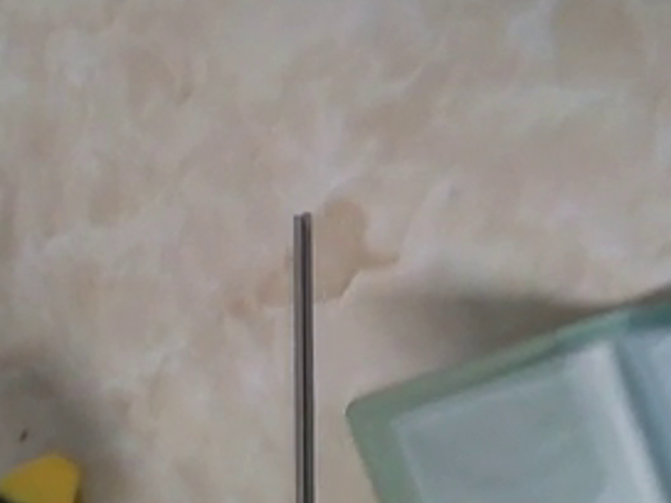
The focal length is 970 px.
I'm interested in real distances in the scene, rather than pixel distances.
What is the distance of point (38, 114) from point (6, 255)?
0.078 m

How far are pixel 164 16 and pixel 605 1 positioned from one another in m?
0.156

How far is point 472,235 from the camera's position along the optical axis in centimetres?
27.0

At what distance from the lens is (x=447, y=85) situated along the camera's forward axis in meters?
0.263

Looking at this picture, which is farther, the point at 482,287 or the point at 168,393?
the point at 168,393

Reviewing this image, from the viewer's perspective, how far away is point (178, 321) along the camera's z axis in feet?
1.195

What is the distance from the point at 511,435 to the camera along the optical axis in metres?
0.278

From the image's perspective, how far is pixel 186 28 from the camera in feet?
1.054

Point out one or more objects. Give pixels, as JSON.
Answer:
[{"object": "blue credit card", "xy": [304, 405]}]

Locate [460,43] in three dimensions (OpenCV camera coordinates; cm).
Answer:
(3.2, -5.4, 25.8)

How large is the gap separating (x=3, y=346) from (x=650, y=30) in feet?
1.117

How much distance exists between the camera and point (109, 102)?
0.357 m

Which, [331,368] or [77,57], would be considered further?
[77,57]

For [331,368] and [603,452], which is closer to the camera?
[603,452]

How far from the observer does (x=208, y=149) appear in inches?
12.98

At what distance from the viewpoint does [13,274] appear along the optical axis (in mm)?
433

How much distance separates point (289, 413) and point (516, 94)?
14.3cm

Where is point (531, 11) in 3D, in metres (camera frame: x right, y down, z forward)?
(0.048, -0.059, 0.242)
